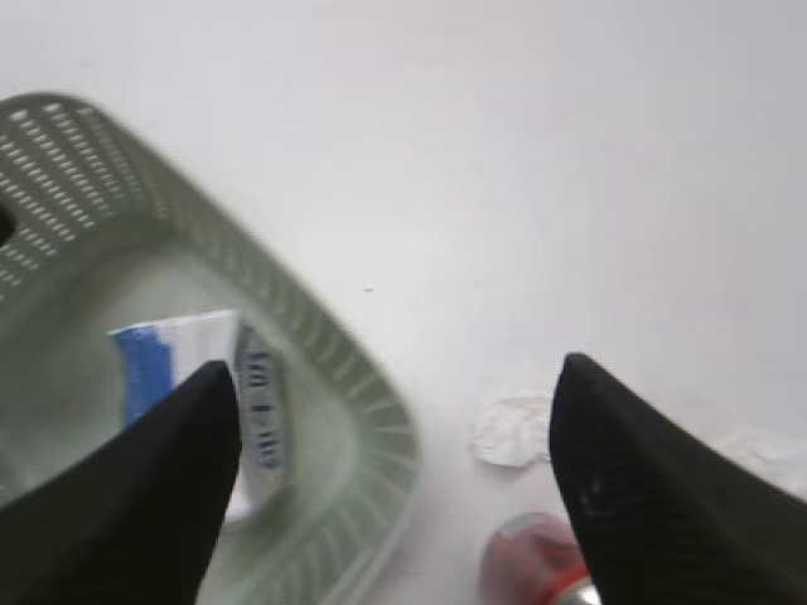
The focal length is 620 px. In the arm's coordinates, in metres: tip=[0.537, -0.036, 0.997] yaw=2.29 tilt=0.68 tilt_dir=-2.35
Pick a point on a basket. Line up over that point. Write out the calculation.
Basket: pixel (365, 416)
Going straight down, the gripper lands at: (416, 426)
Error right in the picture ≈ -0.028 m
Error up in the picture ≈ 0.006 m
Picture right, in the arm's axes = (cos(yaw), sin(yaw)) = (cos(2.29), sin(2.29)) = (-0.659, 0.752)
Picture up, in the arm's axes = (-sin(yaw), cos(yaw)) = (-0.752, -0.659)
Move = error right × picture right + error up × picture up = -0.028 × (-0.659, 0.752) + 0.006 × (-0.752, -0.659) = (0.014, -0.025) m
Goal = tip + move = (0.537, -0.036) + (0.014, -0.025) = (0.551, -0.061) m
Distance to move = √(0.014² + (-0.025)²) = 0.029 m
Lined up to begin with (within 0.02 m)? 0.029 ≥ 0.02, so no
